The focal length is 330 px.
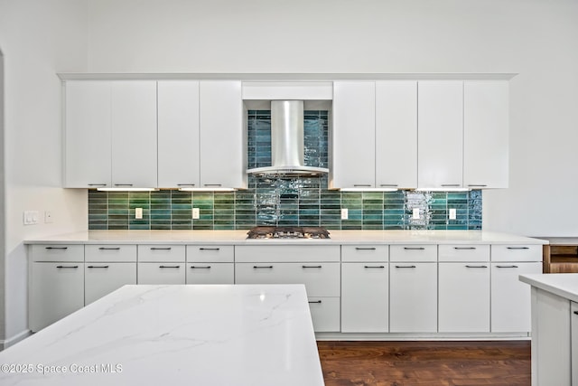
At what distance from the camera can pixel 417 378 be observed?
7.52 ft

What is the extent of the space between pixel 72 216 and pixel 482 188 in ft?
12.9

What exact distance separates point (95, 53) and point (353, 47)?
2.74 meters

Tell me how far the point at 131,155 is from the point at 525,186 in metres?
3.94

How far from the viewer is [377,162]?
10.1ft

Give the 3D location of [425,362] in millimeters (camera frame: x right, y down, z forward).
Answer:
(1031, 1272, 2504)

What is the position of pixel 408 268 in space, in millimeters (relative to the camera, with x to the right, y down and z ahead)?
(1008, 639, 2799)

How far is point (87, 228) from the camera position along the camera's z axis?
347cm

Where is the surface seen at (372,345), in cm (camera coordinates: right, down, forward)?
(69, 127, 276)

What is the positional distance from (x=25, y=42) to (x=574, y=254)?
5347 millimetres

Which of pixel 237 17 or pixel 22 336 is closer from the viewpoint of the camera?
pixel 22 336

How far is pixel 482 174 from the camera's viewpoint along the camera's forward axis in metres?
3.08

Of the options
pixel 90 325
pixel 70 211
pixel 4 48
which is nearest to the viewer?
pixel 90 325

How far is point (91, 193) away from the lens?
3.49m

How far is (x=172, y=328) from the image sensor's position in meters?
0.98

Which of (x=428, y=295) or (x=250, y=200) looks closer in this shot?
(x=428, y=295)

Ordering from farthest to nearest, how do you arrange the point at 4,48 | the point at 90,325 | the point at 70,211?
the point at 70,211 → the point at 4,48 → the point at 90,325

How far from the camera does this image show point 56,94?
3.06 m

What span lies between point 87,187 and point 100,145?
1.33 ft

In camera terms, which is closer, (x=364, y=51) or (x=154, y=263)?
(x=154, y=263)

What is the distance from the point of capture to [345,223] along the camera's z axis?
3.47 metres

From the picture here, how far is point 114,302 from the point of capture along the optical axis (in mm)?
1228

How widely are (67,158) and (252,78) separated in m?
1.88
